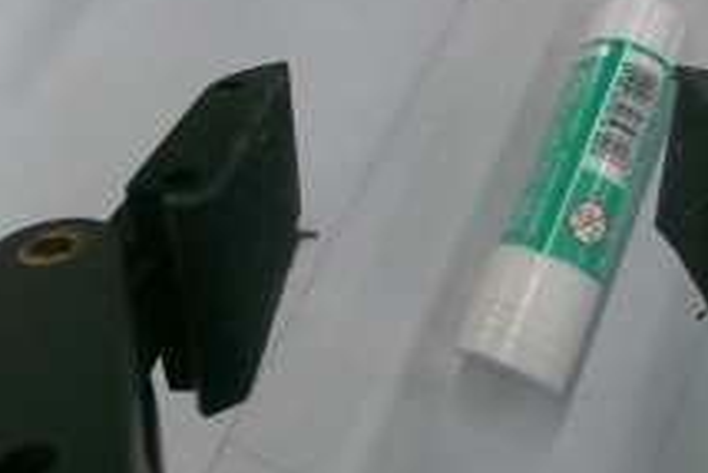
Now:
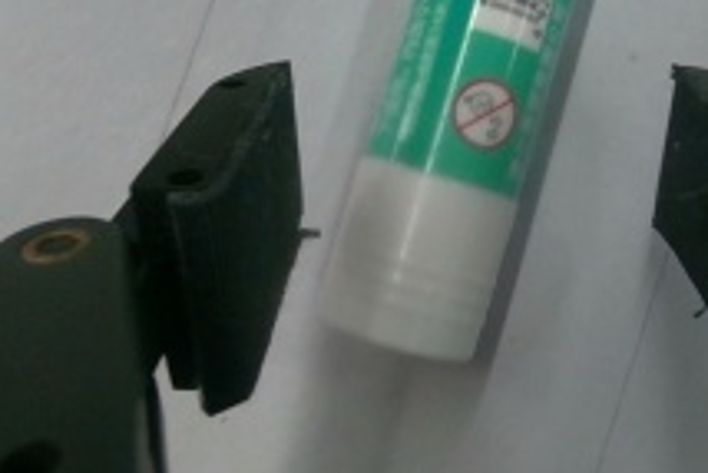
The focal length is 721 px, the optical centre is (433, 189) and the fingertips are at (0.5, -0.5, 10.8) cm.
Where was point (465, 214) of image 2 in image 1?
[568, 286]
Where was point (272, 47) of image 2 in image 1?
[429, 172]
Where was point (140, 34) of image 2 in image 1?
[336, 151]
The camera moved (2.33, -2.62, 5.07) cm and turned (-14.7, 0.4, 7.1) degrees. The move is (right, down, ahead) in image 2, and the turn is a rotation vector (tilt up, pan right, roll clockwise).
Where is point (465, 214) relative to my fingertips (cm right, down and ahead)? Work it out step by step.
Match in image 1: (568, 286)
Lens distortion: small
With the camera's turn undone = (568, 286) rotated by (14.7, -0.4, -7.1) degrees = (562, 83)
Disparity in y = 83 - 214 = -131 px
Pixels from centre = 83 - 189 = -106 px
Depth = (focal length * move down - pixels from centre * move ahead) / disparity = (721 * (-2.62) - (-106) * 5.07) / (-131) = (-1889.02 - (-537.42)) / (-131) = -1351.6 / (-131) = 10.3 cm
Right of the camera = (x - centre x) * depth / focal length = (465 - 433) * 10.3 / 721 = 0.5 cm
Down from the camera = (y - centre y) * depth / focal length = (214 - 189) * 10.3 / 721 = 0.4 cm
Offset = (right, down, depth) - fingertips = (0.5, 0.4, 10.3) - (0.5, -0.5, 10.8) = (0.0, 0.9, -0.5) cm
Between the fingers? yes
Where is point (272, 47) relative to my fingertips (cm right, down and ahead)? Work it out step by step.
Match in image 1: (429, 172)
Lens distortion: small
With the camera's turn undone = (429, 172) rotated by (14.7, -0.4, -7.1) degrees = (410, -17)
Disparity in x = 410 - 272 = 138 px
Pixels from centre = 410 - 433 = -23 px
Depth = (focal length * move right - pixels from centre * move ahead) / disparity = (721 * 2.33 - (-23) * 5.07) / 138 = (1679.93 - (-116.61)) / 138 = 1796.54 / 138 = 13.0 cm
Right of the camera = (x - centre x) * depth / focal length = (272 - 433) * 13.0 / 721 = -2.9 cm
Down from the camera = (y - centre y) * depth / focal length = (47 - 189) * 13.0 / 721 = -2.6 cm
Offset = (right, down, depth) - fingertips = (-2.9, -2.6, 13.0) - (0.5, -0.5, 10.8) = (-3.4, -2.1, 2.2) cm
Between the fingers? no
